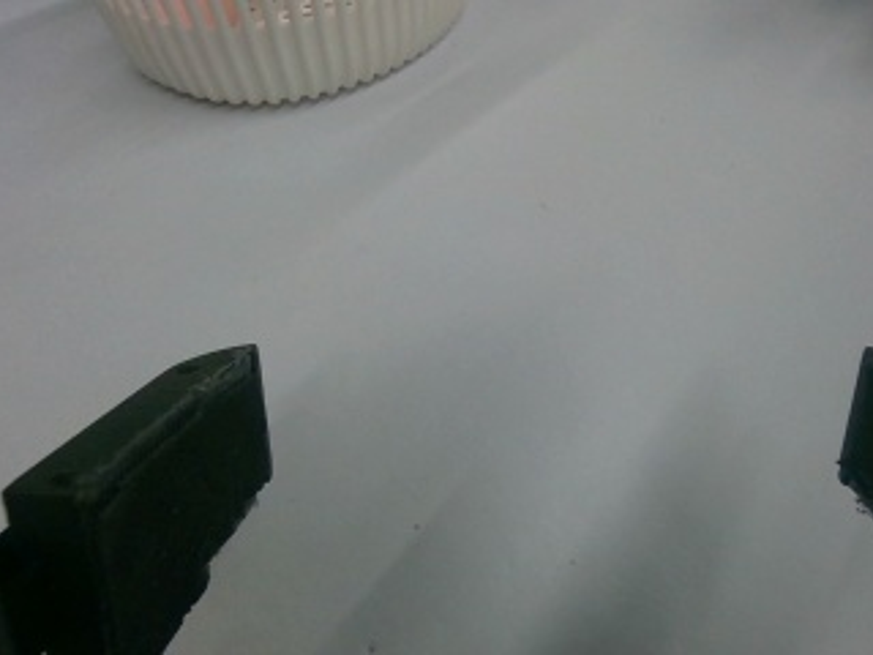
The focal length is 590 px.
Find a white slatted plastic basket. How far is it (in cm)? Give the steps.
Pixel: (235, 50)
Endpoints: (126, 51), (424, 51)
Size in the image = 424 − 126 = 298 px
Actual size ≈ 10.8 cm
Depth = focal length × actual size / size in the image = 590 × 10.8 / 298 = 21.4 cm
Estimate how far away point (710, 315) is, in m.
0.173
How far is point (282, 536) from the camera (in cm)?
13.1
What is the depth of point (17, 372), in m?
0.153
